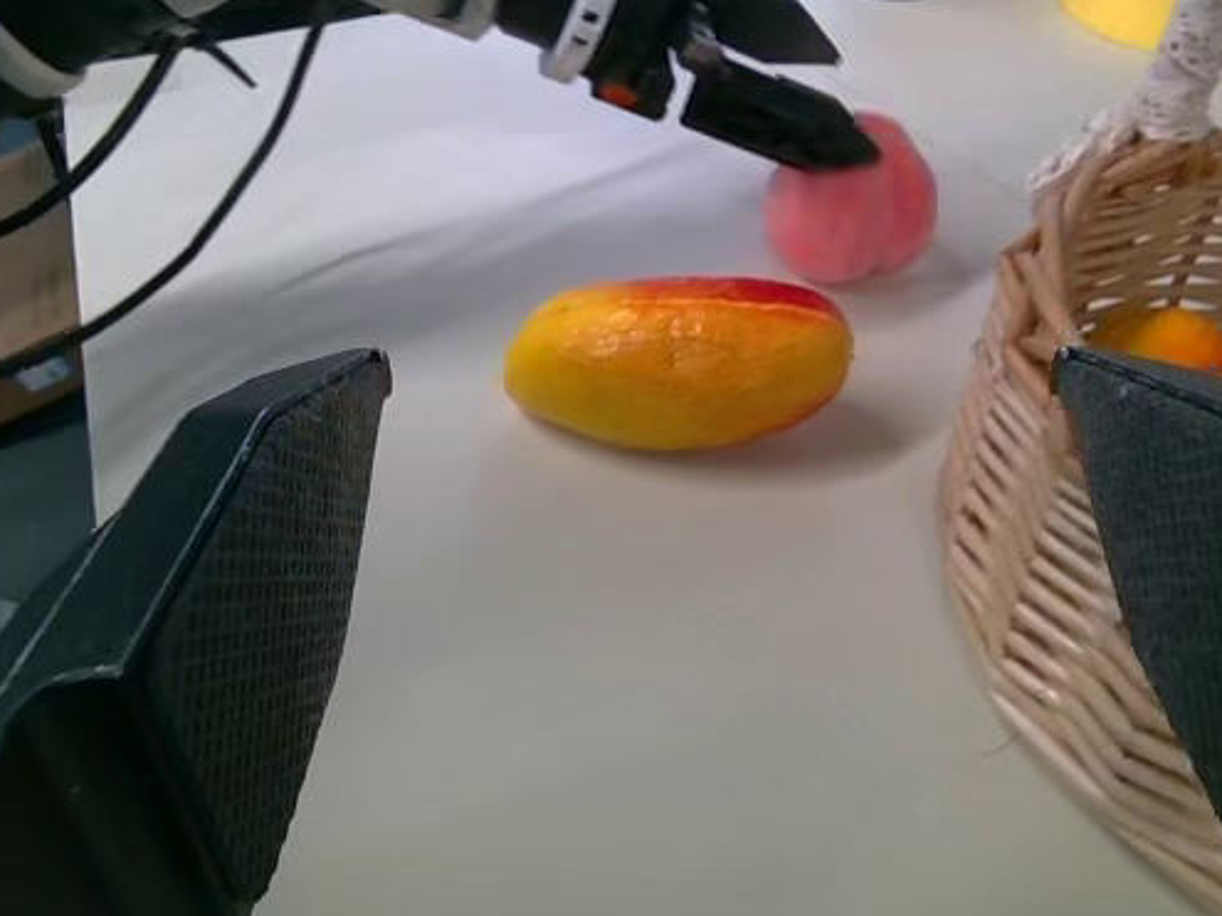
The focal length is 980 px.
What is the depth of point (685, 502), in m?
0.30
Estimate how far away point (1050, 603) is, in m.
0.21
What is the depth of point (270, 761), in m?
0.07
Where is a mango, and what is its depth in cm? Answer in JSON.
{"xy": [660, 361], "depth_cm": 28.0}
